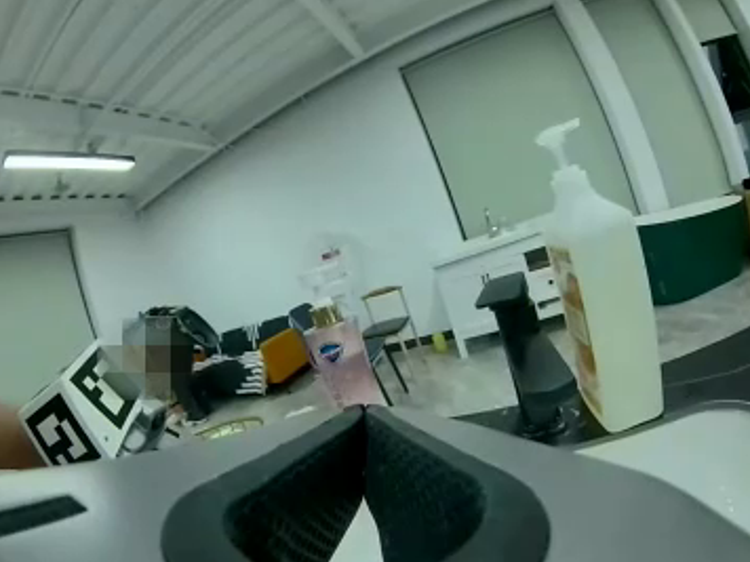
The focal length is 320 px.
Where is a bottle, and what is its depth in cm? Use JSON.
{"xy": [338, 352], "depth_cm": 38.0}
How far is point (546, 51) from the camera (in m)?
2.336
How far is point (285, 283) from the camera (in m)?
3.321
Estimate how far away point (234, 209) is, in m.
3.454
